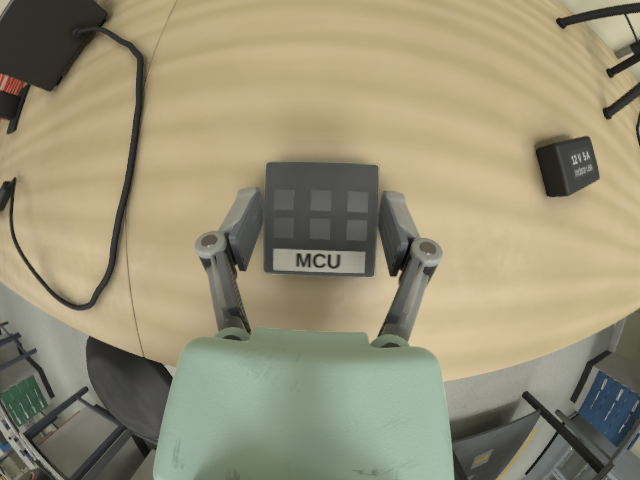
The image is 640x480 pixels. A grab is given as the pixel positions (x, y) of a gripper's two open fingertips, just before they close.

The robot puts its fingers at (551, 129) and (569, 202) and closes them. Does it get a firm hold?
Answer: Yes

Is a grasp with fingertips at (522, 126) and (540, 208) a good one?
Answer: No

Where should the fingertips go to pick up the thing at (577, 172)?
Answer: [[555, 134], [571, 197]]

